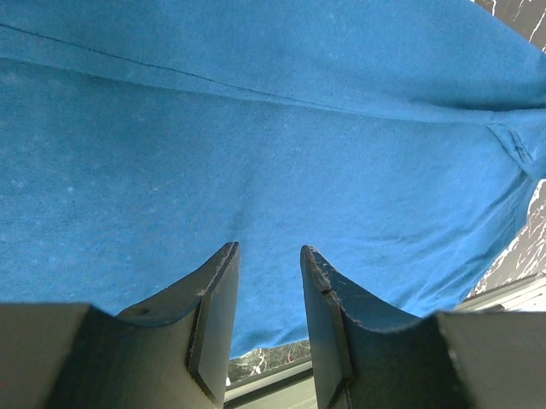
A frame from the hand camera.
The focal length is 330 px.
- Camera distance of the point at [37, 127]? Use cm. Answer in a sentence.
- The point at [37, 127] has a depth from the camera of 15.1 cm.
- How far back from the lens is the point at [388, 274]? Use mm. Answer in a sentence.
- In camera coordinates, the point at [388, 274] has a depth of 368 mm.
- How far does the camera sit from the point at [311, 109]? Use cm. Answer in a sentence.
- The distance from the camera to the point at [311, 109] is 22.0 cm.
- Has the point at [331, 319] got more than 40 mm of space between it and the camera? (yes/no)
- Yes.
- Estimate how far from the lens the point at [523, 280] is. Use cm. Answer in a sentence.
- In this image, the depth of the point at [523, 280] is roughly 63.7 cm.
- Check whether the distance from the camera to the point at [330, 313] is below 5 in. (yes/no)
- Yes.
